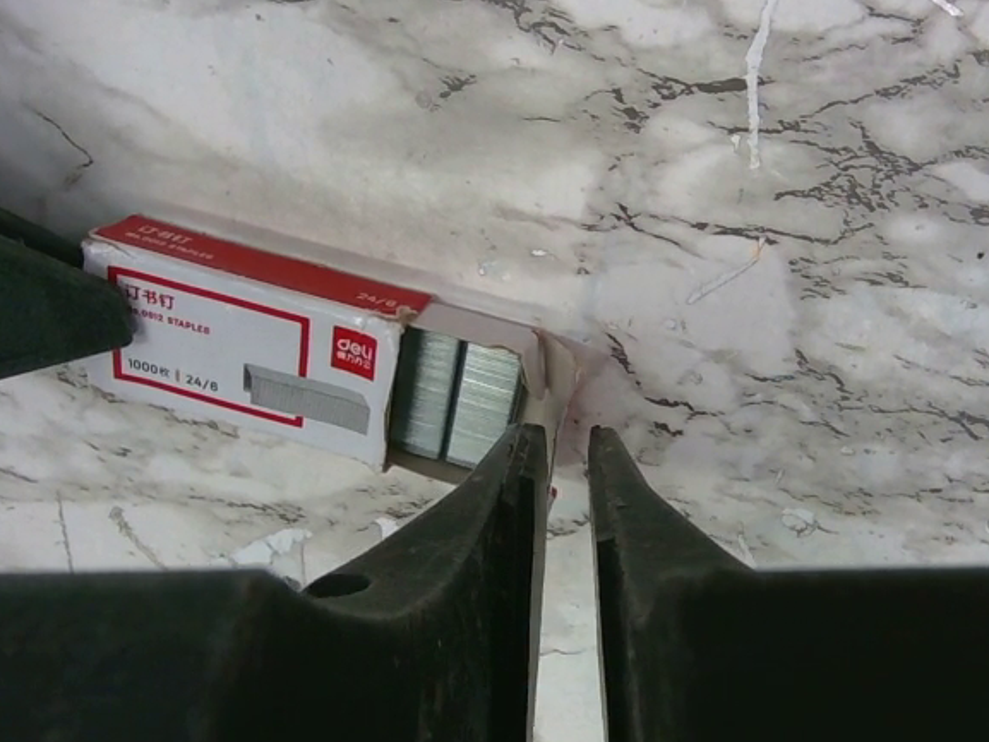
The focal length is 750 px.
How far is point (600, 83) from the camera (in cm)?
14.0
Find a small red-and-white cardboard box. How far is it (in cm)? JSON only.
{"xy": [263, 350], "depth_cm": 15.4}
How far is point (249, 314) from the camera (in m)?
0.151
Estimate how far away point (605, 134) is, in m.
0.143
